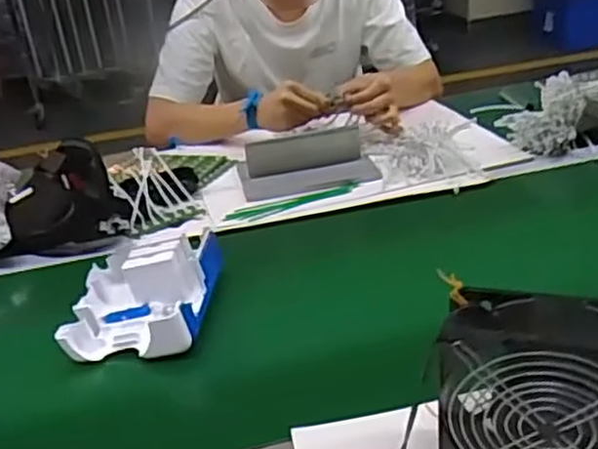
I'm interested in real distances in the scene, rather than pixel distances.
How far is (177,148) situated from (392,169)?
1.250 feet

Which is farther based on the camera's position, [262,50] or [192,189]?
[262,50]

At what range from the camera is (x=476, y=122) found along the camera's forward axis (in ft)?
3.776

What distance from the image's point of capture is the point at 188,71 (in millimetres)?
1258

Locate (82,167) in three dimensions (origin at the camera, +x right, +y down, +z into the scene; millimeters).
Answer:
(-290, -77, 960)

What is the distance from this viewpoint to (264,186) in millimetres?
1027

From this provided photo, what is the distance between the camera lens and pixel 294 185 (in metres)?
1.031

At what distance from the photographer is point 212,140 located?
1219 mm

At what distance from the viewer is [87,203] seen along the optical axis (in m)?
0.933

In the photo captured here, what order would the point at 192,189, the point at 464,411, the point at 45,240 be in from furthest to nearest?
the point at 192,189, the point at 45,240, the point at 464,411

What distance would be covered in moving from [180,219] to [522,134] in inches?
19.89

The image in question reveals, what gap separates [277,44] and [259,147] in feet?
1.157

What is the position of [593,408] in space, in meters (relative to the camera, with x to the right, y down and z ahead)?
(0.193, 0.121, 0.466)

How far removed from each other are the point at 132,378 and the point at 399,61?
0.843 meters

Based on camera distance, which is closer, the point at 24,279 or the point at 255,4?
the point at 24,279

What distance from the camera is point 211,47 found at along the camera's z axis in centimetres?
128.9

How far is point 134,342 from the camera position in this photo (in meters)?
0.724

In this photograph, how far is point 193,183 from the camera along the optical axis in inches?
40.22

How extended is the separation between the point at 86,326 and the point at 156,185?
0.323m

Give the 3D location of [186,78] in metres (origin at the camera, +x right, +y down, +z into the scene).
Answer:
(-0.197, -0.256, 1.258)

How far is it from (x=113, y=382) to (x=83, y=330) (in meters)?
0.068

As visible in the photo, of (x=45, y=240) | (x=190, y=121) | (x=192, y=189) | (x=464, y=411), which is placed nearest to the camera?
(x=464, y=411)

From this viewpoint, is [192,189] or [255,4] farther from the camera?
[255,4]
